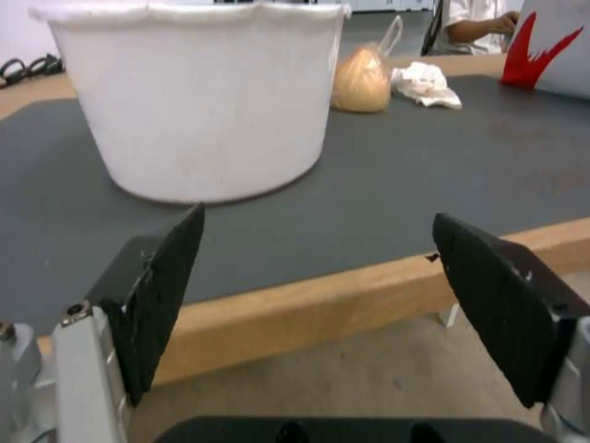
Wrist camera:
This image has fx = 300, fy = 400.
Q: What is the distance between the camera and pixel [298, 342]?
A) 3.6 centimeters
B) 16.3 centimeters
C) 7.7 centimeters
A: B) 16.3 centimeters
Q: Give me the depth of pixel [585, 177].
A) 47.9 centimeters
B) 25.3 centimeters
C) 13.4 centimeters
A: B) 25.3 centimeters
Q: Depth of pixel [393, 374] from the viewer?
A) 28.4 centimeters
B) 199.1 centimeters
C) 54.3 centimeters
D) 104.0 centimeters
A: D) 104.0 centimeters
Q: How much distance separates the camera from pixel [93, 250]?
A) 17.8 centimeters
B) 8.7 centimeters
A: A) 17.8 centimeters
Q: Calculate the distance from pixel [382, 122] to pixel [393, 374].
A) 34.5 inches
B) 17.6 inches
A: A) 34.5 inches
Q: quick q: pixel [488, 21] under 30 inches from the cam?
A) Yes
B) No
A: B) No
